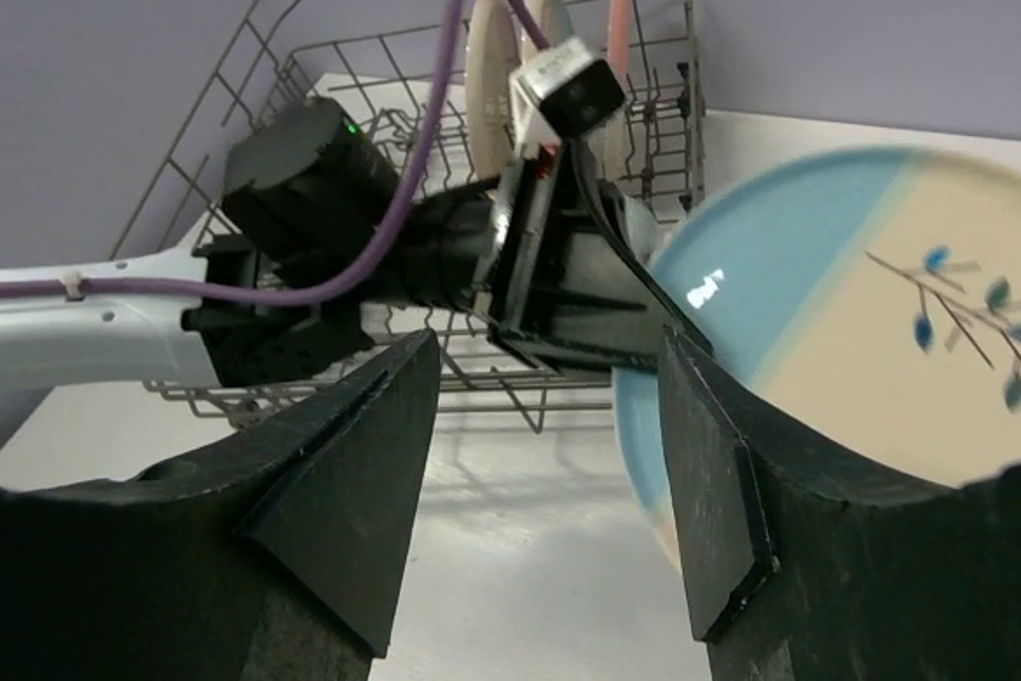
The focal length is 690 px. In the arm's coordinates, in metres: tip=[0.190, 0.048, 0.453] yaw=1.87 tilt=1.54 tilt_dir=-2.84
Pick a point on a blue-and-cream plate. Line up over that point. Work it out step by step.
Blue-and-cream plate: pixel (913, 297)
Where the gripper would land: (729, 654)
Error right in the picture ≈ 0.111 m
Error up in the picture ≈ 0.079 m
Picture right, in the arm's axes = (cos(yaw), sin(yaw)) = (cos(1.87), sin(1.87)) = (-0.295, 0.956)
Picture up, in the arm's axes = (-sin(yaw), cos(yaw)) = (-0.956, -0.295)
Move = error right × picture right + error up × picture up = 0.111 × (-0.295, 0.956) + 0.079 × (-0.956, -0.295) = (-0.108, 0.083) m
Target = tip + move = (0.190, 0.048) + (-0.108, 0.083) = (0.082, 0.131) m
Distance to move = √((-0.108)² + 0.083²) = 0.136 m
Lined up before moving (within 0.02 m)? 0.136 ≥ 0.02, so no
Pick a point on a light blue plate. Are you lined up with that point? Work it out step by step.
Light blue plate: pixel (758, 245)
Where the gripper would land: (729, 654)
Error right in the picture ≈ 0.055 m
Error up in the picture ≈ 0.111 m
Picture right, in the arm's axes = (cos(yaw), sin(yaw)) = (cos(1.87), sin(1.87)) = (-0.295, 0.956)
Picture up, in the arm's axes = (-sin(yaw), cos(yaw)) = (-0.956, -0.295)
Move = error right × picture right + error up × picture up = 0.055 × (-0.295, 0.956) + 0.111 × (-0.956, -0.295) = (-0.122, 0.020) m
Target = tip + move = (0.190, 0.048) + (-0.122, 0.020) = (0.068, 0.068) m
Distance to move = √((-0.122)² + 0.020²) = 0.124 m
Lined up (within 0.02 m)? 0.124 ≥ 0.02, so no
